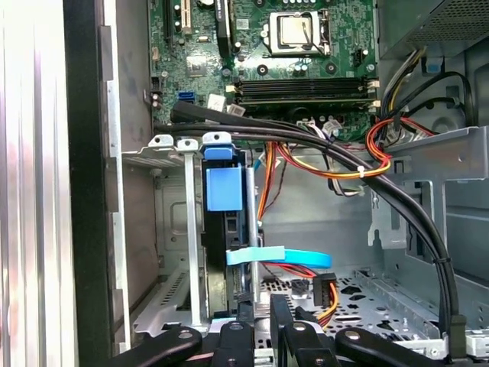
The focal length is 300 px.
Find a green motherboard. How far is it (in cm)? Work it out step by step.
Location: (191, 69)
Endpoints: (151, 70), (376, 70)
Size in the image = 376 - 151 = 225 px
Actual size: about 24.4 cm
Depth = focal length * actual size / size in the image = 300 * 24.4 / 225 = 32.5 cm
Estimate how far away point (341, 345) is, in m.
0.10
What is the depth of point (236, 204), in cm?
18.5
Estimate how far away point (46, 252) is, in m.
0.34
